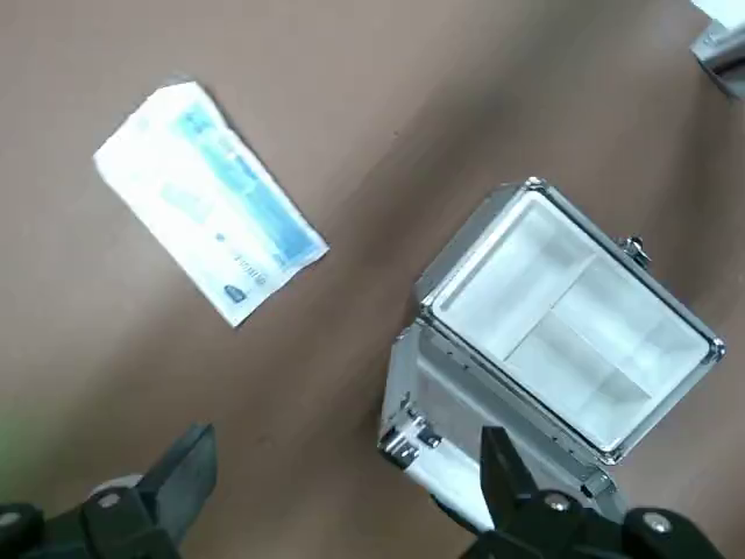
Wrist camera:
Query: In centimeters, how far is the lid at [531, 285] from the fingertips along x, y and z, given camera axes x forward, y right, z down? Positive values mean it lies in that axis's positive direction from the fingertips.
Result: [29.1, 16.4, -5.1]
